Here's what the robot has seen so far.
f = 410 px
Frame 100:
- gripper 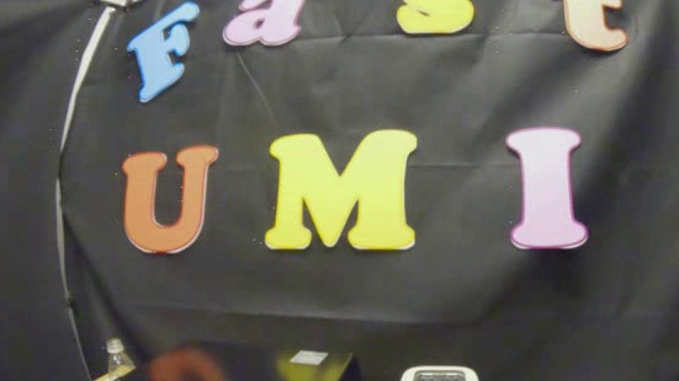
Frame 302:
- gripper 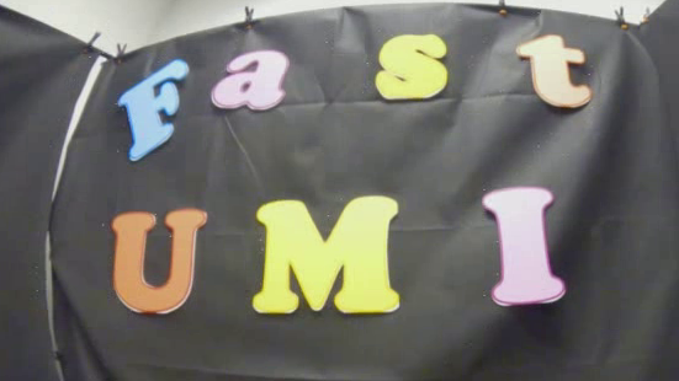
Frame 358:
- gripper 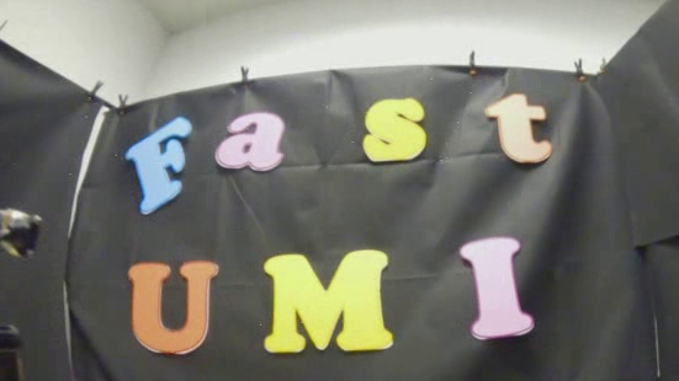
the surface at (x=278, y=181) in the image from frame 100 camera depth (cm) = 95
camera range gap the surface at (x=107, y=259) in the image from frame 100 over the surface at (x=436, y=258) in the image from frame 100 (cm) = 20
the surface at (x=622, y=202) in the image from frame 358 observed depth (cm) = 100
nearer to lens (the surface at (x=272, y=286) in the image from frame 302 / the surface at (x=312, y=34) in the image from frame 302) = surface at (x=272, y=286) in the image from frame 302
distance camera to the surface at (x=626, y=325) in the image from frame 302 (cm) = 69
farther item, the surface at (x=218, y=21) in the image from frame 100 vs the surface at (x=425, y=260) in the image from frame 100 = surface at (x=218, y=21) in the image from frame 100
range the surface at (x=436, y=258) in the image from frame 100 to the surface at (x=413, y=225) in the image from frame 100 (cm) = 10
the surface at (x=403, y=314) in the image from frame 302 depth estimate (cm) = 83
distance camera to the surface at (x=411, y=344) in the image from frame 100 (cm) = 81
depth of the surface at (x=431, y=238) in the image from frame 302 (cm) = 88
